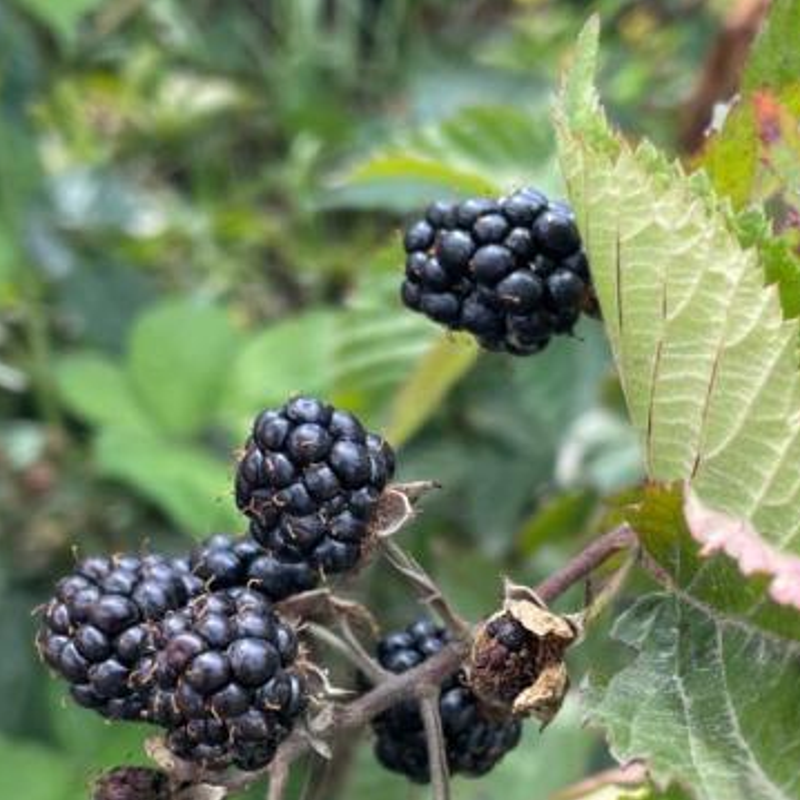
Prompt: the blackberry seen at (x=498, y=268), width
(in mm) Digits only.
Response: 15

